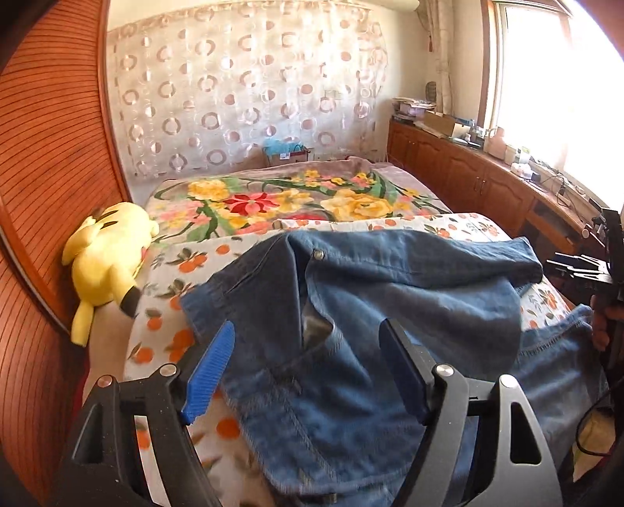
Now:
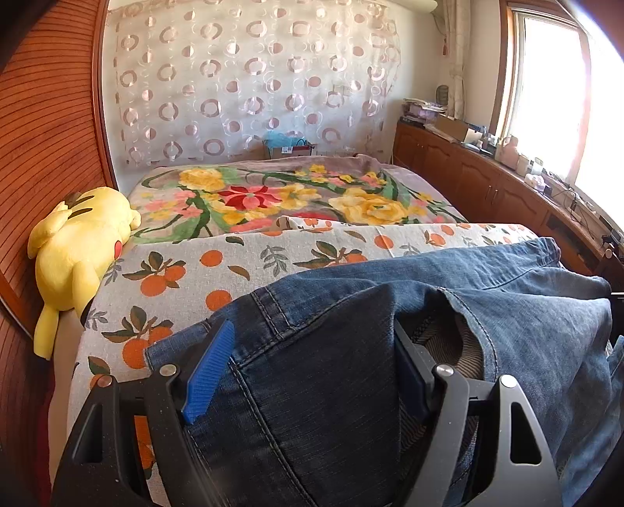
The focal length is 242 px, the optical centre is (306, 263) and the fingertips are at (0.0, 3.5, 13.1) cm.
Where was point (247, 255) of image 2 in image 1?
[244, 248]
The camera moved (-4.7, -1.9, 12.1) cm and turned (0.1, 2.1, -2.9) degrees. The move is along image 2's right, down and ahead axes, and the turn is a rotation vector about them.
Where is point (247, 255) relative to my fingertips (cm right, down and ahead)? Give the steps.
Same point in image 1: (244, 248)
Lens distortion: too large to triangulate
Depth ≈ 20.7 cm
Right of the camera = (x - centre x) · depth / focal length = (247 - 306) · 20.7 / 242 = -5.0 cm
Down from the camera = (y - centre y) · depth / focal length = (255 - 263) · 20.7 / 242 = -0.7 cm
From the fingertips = (right, down, depth) - fingertips = (-5.0, -0.7, 20.7) - (0.0, 3.5, 13.1) = (-5.0, -4.2, 7.6) cm
Between the fingers? no
